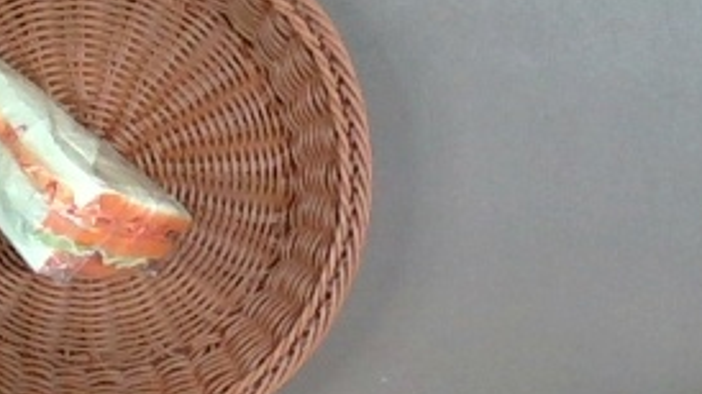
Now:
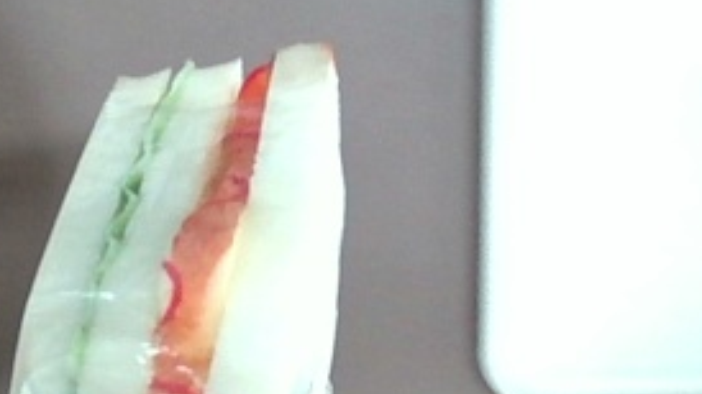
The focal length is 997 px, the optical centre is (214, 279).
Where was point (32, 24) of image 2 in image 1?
[429, 88]
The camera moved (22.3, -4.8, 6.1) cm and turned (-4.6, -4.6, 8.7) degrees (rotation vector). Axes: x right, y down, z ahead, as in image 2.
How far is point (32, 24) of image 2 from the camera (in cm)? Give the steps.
Match in image 1: (429, 88)
Lens distortion: small
With the camera's turn undone = (429, 88) rotated by (4.6, 4.6, -8.7) degrees = (480, -39)
Parallax in x = 480 - 32 = 448 px
Pixels from centre = 480 - 214 = 266 px
Depth = (focal length · move right - pixels from centre · move ahead) / parallax = (997 · 22.3 - 266 · 6.1) / 448 = (22233.1 - 1622.6) / 448 = 20610.5 / 448 = 46.0 cm
